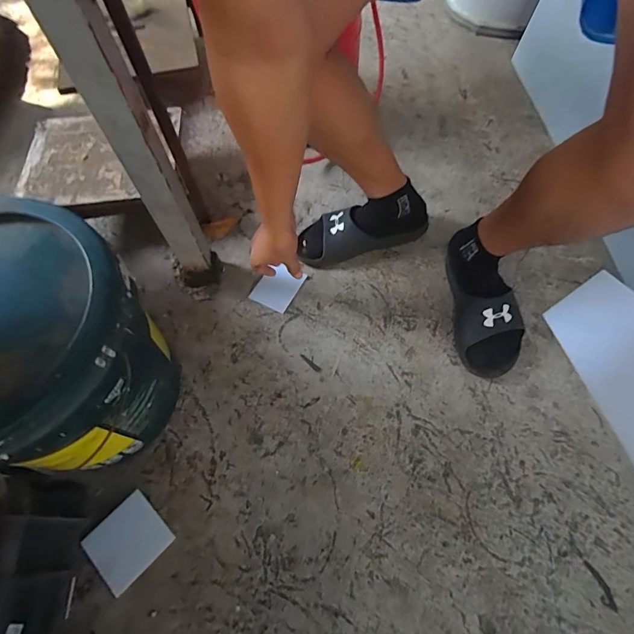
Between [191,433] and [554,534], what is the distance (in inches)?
23.14

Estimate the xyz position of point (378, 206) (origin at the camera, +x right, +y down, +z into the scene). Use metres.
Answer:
(0.124, -0.224, 0.802)

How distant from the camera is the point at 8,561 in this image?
17.88 inches

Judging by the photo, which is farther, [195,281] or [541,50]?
[541,50]

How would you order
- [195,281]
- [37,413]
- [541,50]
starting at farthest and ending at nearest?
[541,50] → [195,281] → [37,413]

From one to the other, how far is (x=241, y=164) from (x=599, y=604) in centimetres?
106.1

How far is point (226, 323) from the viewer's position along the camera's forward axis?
0.777 m

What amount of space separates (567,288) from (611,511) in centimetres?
38.4

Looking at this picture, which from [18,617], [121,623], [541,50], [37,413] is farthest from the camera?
[541,50]

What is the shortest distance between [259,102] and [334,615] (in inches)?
25.62

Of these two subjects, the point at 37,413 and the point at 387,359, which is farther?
the point at 387,359

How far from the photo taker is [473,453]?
2.106ft

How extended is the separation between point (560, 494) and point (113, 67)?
839 millimetres

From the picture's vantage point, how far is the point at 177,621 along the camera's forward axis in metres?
0.560

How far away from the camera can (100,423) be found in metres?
0.491

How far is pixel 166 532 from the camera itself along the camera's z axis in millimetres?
610

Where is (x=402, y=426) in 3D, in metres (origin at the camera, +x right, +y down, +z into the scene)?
(0.145, 0.186, 0.668)

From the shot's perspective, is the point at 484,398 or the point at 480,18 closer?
the point at 484,398

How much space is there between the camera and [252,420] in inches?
27.08

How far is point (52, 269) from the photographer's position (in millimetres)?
454

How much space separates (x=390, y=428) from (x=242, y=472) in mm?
257

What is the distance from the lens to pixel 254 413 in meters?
0.694

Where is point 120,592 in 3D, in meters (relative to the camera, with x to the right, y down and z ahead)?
(-0.287, 0.403, 0.579)
